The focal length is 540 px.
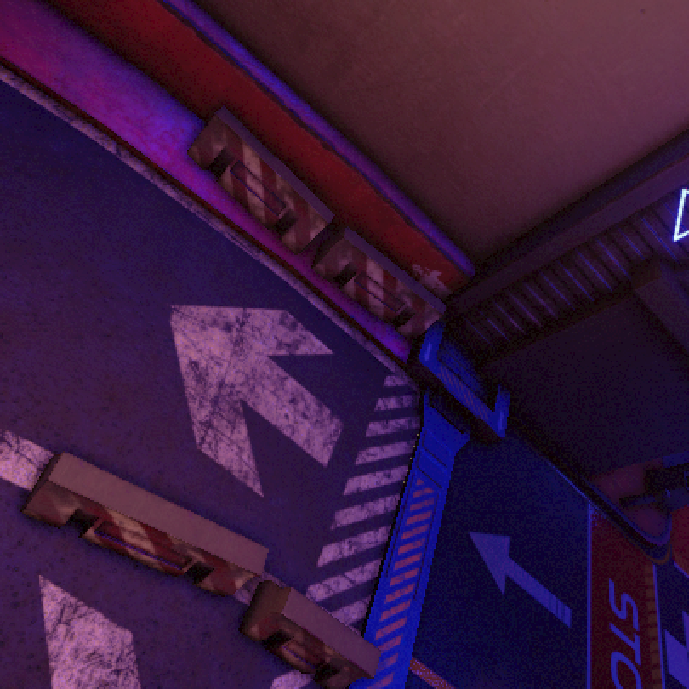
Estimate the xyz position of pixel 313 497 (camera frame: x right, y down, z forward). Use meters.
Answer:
(-0.46, 2.22, 7.85)

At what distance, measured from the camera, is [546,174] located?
9.46 m

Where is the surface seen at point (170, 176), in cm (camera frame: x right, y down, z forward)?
(-275, -266, 851)

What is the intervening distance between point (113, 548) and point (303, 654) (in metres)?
2.57

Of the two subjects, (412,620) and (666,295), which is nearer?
(412,620)

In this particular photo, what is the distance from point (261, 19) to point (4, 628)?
8886 mm

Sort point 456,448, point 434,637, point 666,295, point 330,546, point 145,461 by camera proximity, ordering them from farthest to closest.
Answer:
point 456,448
point 666,295
point 434,637
point 330,546
point 145,461

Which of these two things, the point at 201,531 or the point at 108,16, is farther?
the point at 108,16

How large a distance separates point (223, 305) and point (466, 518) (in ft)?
18.6

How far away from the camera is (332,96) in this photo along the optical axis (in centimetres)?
937

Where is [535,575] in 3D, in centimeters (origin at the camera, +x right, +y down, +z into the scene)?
(355, 435, 1036)

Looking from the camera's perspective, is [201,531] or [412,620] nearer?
[201,531]

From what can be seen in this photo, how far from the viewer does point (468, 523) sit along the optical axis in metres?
9.78

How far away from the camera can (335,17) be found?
333 inches

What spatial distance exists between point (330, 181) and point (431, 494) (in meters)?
5.82

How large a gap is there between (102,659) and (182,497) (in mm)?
1850

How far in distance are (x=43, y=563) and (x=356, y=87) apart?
8.24 metres

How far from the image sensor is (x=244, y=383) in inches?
311

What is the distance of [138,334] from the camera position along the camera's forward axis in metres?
7.12

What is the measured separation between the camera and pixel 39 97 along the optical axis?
768 centimetres

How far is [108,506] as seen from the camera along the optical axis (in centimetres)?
520

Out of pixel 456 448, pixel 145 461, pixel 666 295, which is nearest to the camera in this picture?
pixel 145 461

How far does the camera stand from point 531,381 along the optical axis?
447 inches
